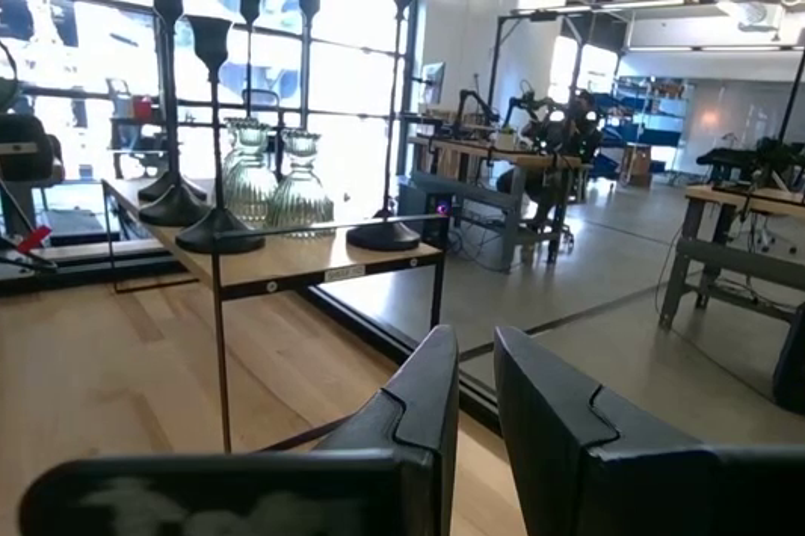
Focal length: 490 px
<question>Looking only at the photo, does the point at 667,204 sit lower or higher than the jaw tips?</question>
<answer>In the photo, the point at 667,204 appears higher than the jaw tips.</answer>
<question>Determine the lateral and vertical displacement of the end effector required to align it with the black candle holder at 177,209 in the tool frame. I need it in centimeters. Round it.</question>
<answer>It's 25 cm to the left and 5 cm down in the gripper's frame.</answer>
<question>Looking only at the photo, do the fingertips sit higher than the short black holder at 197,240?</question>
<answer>No.</answer>
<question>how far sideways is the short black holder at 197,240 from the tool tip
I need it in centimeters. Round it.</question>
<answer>About 20 cm to the left.</answer>
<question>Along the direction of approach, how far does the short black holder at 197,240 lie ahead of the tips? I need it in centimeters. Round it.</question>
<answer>26 cm or so.</answer>
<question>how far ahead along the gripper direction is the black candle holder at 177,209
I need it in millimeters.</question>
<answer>338 mm.</answer>
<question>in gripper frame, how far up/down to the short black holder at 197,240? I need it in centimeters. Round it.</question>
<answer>In the end effector's frame, the vertical correction needed to align with the short black holder at 197,240 is 6 cm down.</answer>
